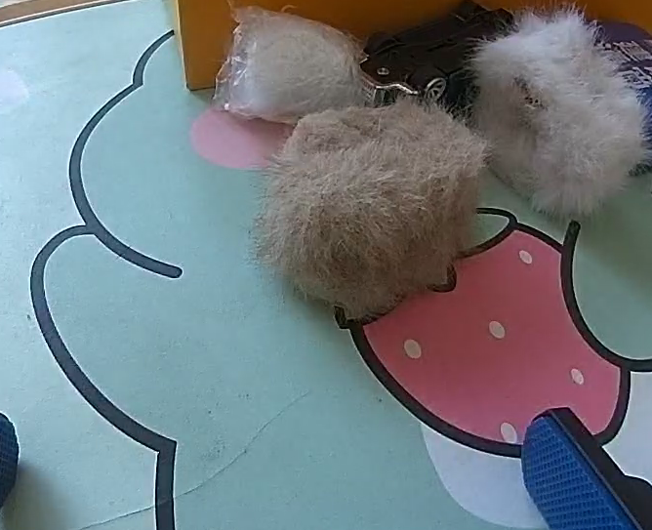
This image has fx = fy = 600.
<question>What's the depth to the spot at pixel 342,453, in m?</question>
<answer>It's about 0.116 m away.</answer>
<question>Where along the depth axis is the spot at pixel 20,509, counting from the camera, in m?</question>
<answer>0.099 m, roughly.</answer>
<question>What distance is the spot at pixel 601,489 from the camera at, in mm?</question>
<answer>Maybe 85 mm.</answer>
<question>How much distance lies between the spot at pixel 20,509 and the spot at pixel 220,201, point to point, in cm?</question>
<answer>9.3 cm or so.</answer>
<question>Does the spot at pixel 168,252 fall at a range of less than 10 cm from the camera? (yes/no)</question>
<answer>no</answer>
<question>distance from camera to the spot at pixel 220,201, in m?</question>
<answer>0.157 m.</answer>
